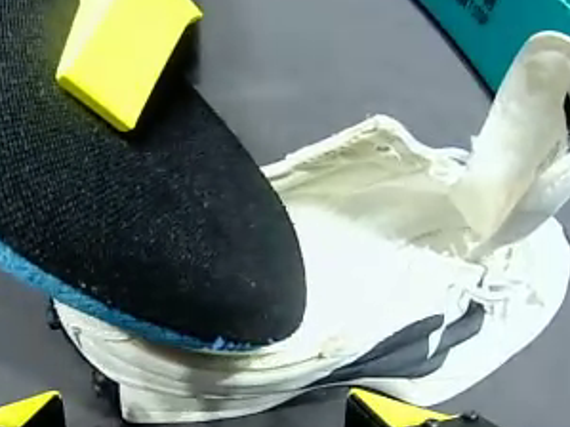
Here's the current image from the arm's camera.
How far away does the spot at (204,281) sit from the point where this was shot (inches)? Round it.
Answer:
Estimated at 3 in.
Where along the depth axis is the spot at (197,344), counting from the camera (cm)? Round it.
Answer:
7 cm, roughly.
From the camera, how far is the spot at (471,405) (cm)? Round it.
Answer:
Roughly 20 cm.
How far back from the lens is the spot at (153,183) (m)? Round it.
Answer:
Roughly 0.08 m.
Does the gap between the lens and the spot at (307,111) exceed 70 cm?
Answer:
no
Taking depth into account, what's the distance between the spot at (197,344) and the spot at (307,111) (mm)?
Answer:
My estimate is 261 mm.
